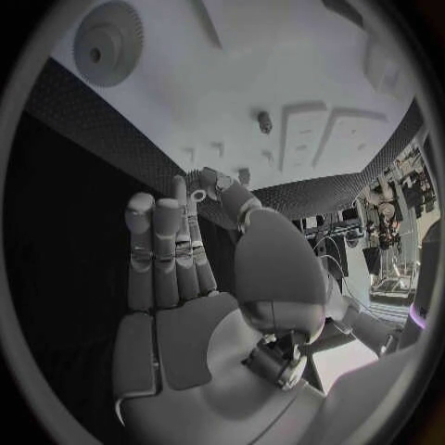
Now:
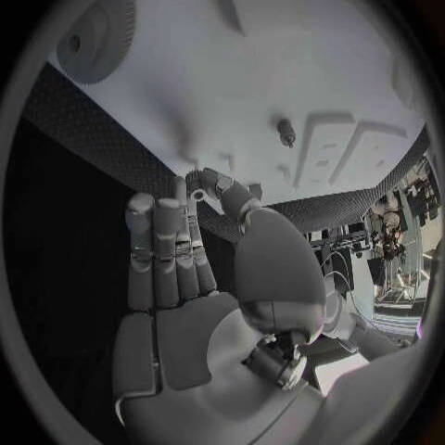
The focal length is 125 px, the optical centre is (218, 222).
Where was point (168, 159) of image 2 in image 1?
[167, 149]
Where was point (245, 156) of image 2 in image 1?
[232, 144]
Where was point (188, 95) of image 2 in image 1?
[184, 97]
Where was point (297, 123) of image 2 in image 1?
[274, 114]
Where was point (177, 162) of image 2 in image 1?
[176, 152]
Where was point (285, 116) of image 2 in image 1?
[263, 109]
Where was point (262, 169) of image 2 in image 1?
[249, 155]
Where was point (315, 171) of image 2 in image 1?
[297, 155]
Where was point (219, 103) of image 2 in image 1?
[208, 102]
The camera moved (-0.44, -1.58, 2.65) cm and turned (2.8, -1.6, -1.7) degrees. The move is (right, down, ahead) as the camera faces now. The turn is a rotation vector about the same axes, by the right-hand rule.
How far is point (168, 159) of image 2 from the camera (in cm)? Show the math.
In image 1: (167, 149)
Lens distortion: too large to triangulate
Estimated depth ≈ 13.4 cm
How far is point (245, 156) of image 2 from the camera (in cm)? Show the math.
In image 1: (232, 144)
Lens distortion: too large to triangulate
Estimated depth ≈ 13.3 cm
